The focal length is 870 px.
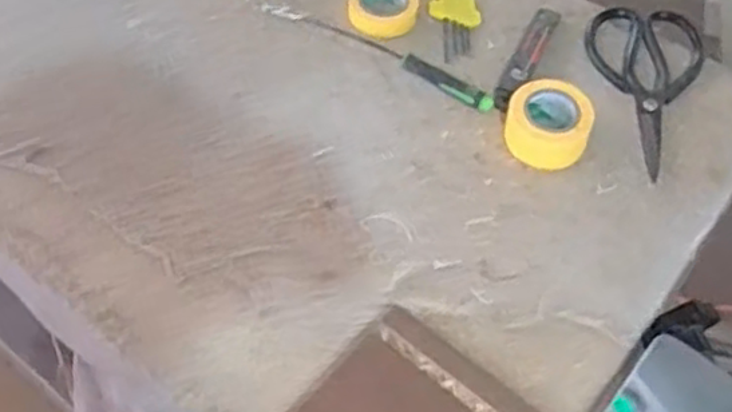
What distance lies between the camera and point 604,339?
603mm

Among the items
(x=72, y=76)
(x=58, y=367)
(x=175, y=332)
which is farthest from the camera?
(x=58, y=367)

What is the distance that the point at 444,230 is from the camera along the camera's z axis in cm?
65.4

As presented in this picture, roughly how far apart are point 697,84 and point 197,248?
43.9cm

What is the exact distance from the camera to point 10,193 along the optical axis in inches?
26.62

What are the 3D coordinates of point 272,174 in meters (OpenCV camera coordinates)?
(-0.074, -0.025, 0.691)

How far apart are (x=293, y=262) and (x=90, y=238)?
0.15m

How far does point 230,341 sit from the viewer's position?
1.987ft

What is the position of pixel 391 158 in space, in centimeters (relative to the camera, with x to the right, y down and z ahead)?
(2.0, -3.8, 69.5)

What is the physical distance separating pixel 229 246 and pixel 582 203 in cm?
27.0

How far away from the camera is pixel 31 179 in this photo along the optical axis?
68.5cm

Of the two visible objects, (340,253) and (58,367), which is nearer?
(340,253)

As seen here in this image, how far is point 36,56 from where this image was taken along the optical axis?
76.1 cm

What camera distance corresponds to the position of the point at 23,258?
25.75 inches

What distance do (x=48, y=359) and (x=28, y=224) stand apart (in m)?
0.67

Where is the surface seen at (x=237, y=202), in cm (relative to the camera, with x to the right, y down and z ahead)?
(-9.8, -0.3, 67.4)

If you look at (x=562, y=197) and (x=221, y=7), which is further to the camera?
(x=221, y=7)

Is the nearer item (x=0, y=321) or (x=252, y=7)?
(x=252, y=7)

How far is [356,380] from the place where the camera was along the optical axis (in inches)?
22.60

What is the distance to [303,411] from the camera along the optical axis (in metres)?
0.56

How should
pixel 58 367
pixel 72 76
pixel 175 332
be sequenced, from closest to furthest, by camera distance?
pixel 175 332 < pixel 72 76 < pixel 58 367

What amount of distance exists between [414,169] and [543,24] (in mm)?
203

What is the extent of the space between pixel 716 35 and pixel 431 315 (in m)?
0.54
